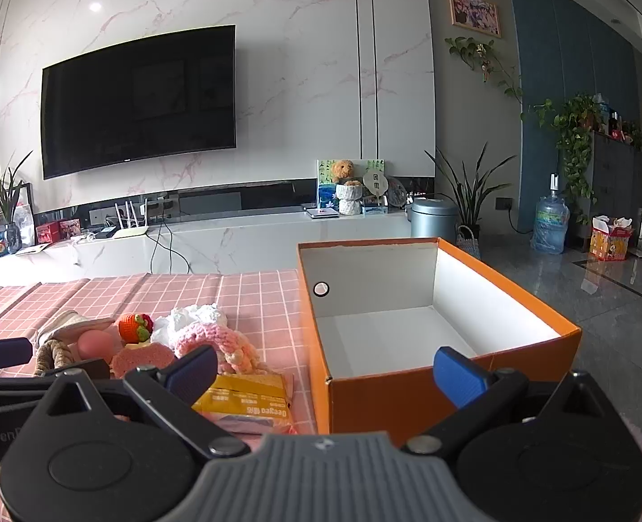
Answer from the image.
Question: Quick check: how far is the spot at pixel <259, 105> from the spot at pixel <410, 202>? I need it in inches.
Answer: 40.2 inches.

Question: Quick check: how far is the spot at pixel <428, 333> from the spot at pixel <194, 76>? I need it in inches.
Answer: 67.3 inches.

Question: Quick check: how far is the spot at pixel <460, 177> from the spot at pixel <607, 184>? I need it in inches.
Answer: 55.3 inches.

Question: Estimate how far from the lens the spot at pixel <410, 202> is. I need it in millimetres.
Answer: 1887 millimetres.

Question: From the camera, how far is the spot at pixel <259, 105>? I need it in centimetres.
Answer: 171.1 centimetres.

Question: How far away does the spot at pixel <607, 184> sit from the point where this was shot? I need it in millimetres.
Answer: 1933 millimetres.

